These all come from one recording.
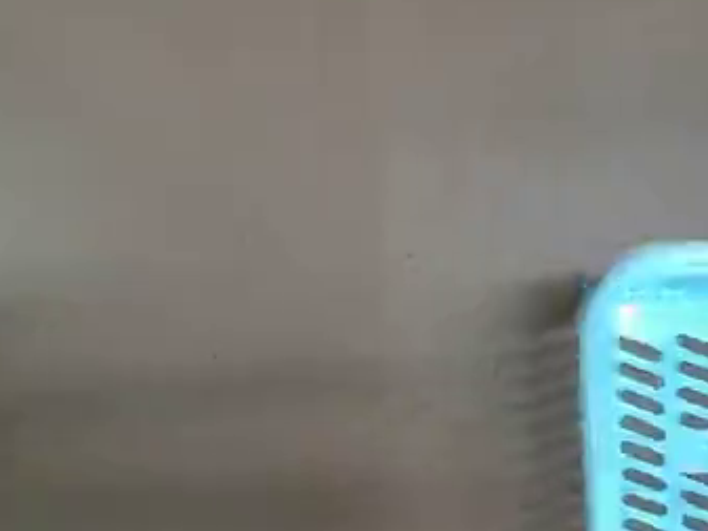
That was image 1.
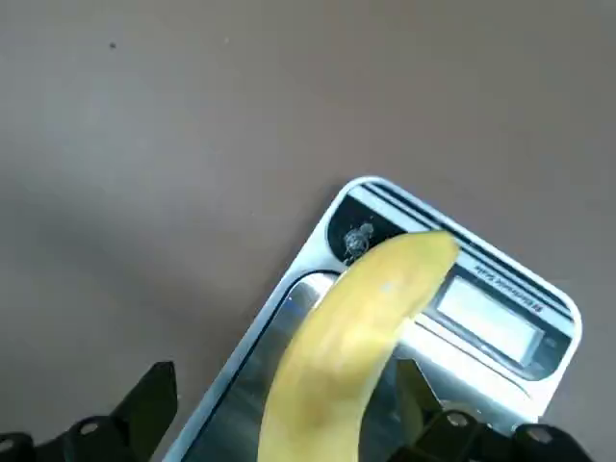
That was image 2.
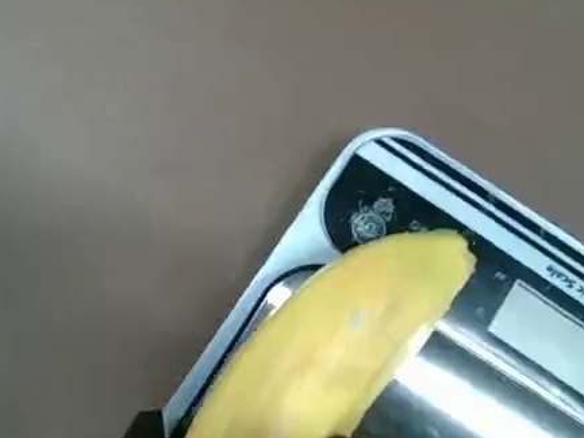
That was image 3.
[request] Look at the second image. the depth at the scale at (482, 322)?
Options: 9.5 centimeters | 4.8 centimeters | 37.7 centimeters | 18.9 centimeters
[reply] 18.9 centimeters
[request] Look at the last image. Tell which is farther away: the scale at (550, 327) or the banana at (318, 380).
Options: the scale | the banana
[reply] the scale
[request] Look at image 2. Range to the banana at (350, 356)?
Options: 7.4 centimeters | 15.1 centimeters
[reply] 15.1 centimeters
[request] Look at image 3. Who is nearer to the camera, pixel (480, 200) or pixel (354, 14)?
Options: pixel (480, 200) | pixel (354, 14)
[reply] pixel (480, 200)
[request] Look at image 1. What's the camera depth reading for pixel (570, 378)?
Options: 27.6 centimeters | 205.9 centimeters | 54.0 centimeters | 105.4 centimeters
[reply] 54.0 centimeters
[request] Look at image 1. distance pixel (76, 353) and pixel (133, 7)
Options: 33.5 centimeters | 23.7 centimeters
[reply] 23.7 centimeters
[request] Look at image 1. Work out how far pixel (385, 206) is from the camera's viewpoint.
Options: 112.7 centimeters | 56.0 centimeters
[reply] 56.0 centimeters
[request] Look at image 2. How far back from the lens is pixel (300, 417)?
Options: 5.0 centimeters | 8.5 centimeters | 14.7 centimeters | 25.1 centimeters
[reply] 14.7 centimeters
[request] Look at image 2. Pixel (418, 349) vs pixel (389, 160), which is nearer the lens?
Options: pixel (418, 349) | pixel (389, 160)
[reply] pixel (418, 349)
